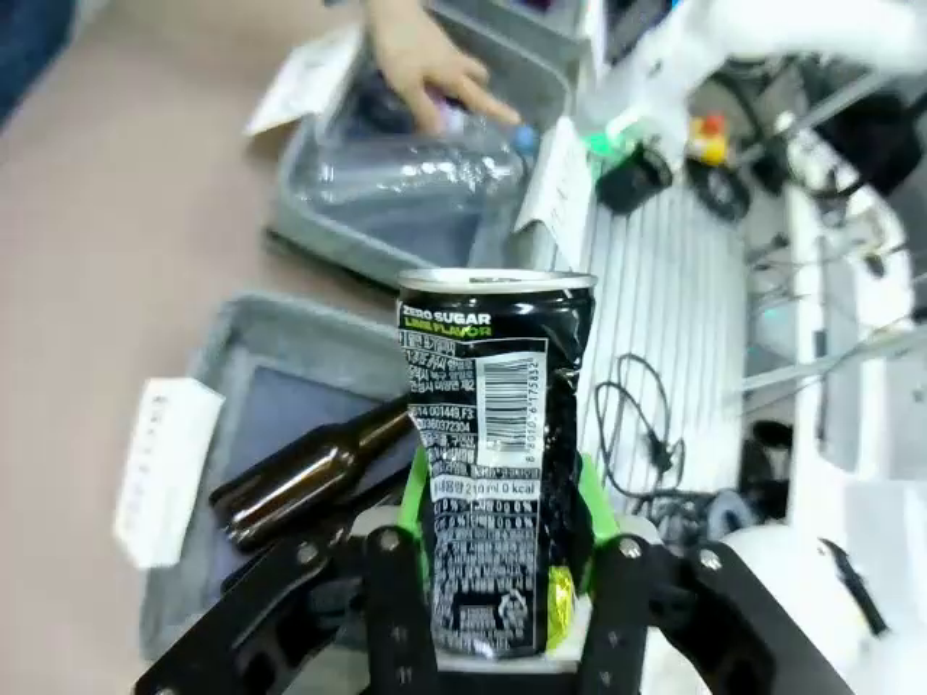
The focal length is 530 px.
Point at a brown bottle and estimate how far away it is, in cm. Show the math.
Location: (316, 466)
Edges: (300, 438), (335, 495)
Size in the image = sqrt((335 - 300)**2 + (495 - 438)**2) = 67 px
True size ~ 4.9 cm
Depth = focal length * true size / size in the image = 530 * 4.9 / 67 = 38.8 cm
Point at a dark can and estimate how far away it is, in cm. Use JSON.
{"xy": [494, 339], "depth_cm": 11.6}
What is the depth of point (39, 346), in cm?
35.2
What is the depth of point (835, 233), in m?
0.878
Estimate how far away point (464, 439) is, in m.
0.124
